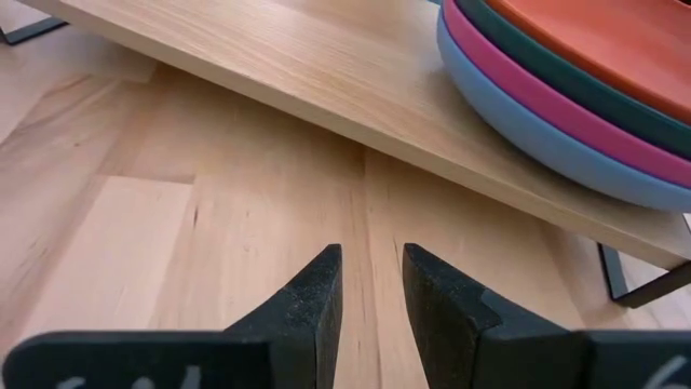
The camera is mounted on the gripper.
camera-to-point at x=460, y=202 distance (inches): 8.7
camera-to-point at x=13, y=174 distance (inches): 6.6
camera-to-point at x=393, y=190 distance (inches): 8.5
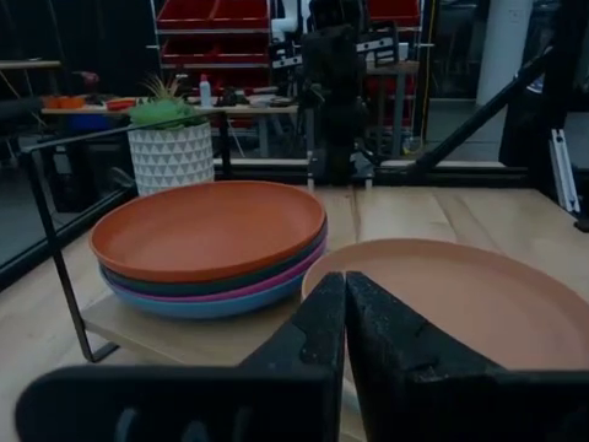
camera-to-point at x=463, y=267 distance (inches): 13.6
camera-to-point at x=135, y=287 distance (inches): 11.8
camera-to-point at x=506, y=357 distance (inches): 10.9
